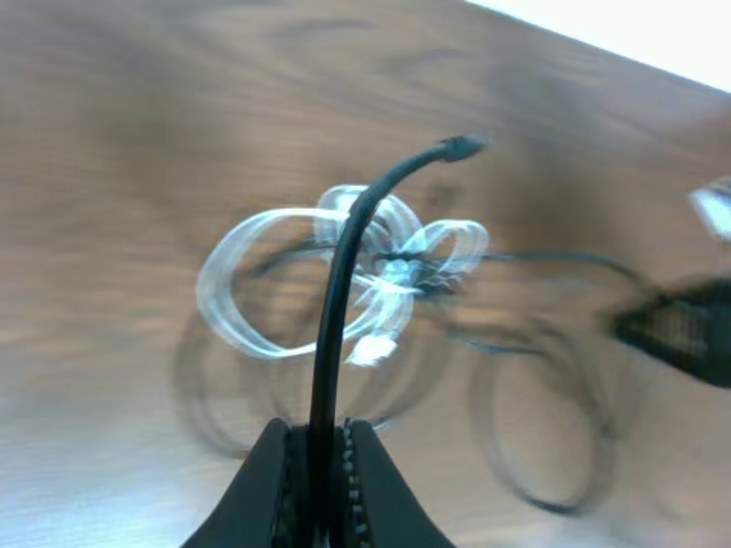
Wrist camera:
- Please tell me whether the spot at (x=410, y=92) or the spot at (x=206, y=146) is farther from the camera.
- the spot at (x=410, y=92)
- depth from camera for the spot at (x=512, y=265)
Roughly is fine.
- 0.50 m
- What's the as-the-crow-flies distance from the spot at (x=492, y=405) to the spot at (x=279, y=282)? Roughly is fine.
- 0.23 m
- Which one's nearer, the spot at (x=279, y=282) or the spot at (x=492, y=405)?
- the spot at (x=279, y=282)
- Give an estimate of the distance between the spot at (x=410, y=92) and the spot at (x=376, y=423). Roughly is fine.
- 0.30 m
